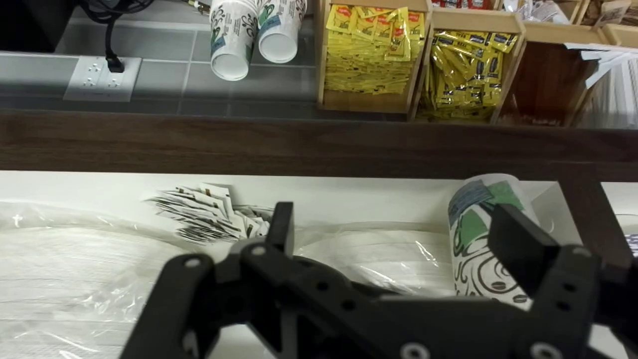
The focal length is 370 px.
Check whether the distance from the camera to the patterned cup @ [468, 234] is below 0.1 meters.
No
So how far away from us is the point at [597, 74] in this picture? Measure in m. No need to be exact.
0.62
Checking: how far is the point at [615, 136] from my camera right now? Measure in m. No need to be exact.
0.33
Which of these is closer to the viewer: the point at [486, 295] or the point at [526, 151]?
point at [486, 295]
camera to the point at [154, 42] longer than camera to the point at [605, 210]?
Yes
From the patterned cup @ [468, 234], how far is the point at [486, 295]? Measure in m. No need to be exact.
0.05
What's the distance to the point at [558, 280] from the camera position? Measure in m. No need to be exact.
0.09
